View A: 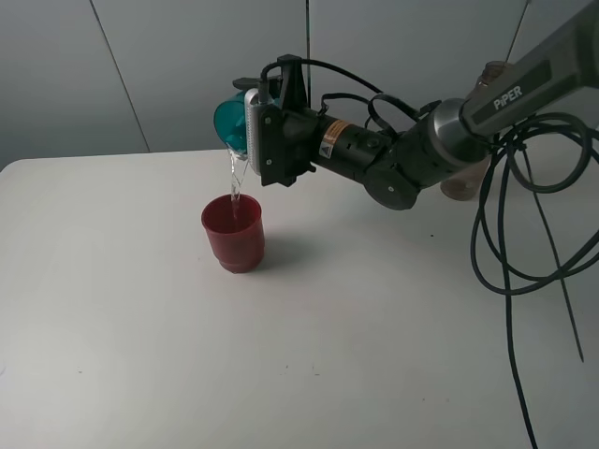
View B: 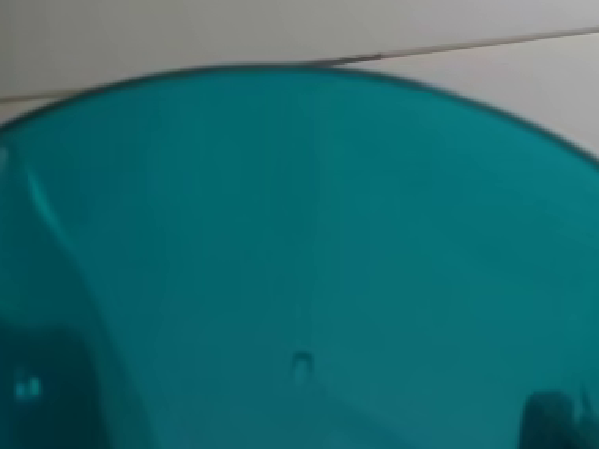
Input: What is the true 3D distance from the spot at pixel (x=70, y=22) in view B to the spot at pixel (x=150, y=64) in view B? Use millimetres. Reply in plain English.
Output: Straight-line distance, the spot at pixel (x=70, y=22) in view B to the spot at pixel (x=150, y=64) in view B: 53 mm.
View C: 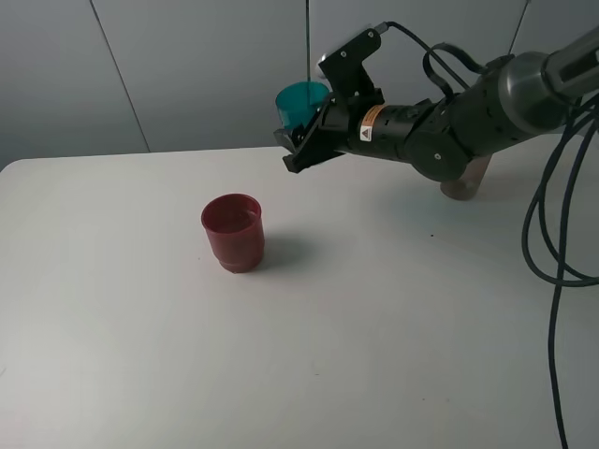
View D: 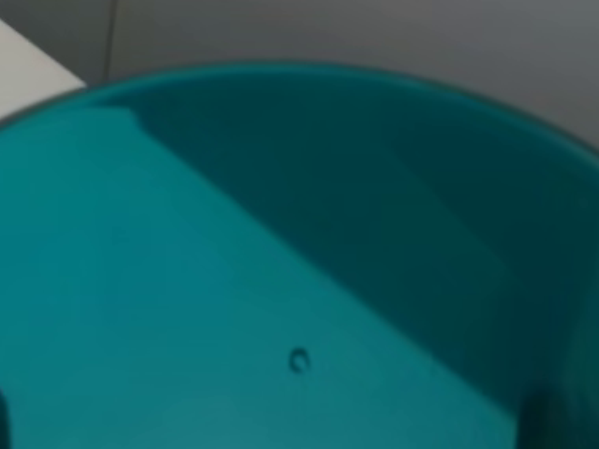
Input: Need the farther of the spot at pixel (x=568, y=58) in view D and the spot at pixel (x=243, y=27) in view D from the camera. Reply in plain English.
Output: Of the spot at pixel (x=568, y=58) in view D and the spot at pixel (x=243, y=27) in view D, the camera is farther from the spot at pixel (x=243, y=27) in view D.
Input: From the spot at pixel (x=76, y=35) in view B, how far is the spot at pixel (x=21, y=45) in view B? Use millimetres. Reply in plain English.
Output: The estimated distance from the spot at pixel (x=21, y=45) in view B to the spot at pixel (x=76, y=35) in view B is 30 mm.
